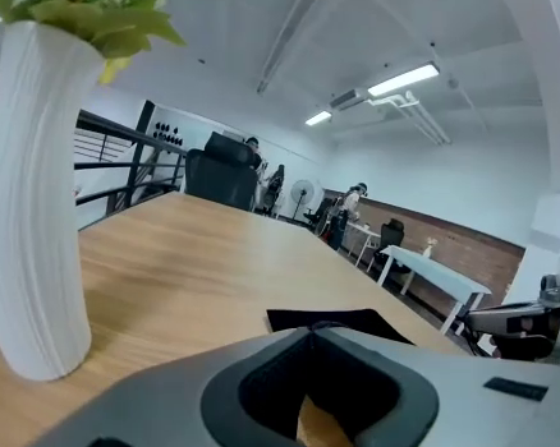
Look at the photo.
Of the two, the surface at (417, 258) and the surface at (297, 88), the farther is the surface at (297, 88).
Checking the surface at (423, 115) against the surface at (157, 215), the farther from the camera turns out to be the surface at (423, 115).
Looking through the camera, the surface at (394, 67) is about 2.19 meters away.
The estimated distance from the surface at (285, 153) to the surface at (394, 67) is 3.83 meters.
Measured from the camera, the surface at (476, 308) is 1.60 meters away.
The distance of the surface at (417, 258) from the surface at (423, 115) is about 2.12 meters.
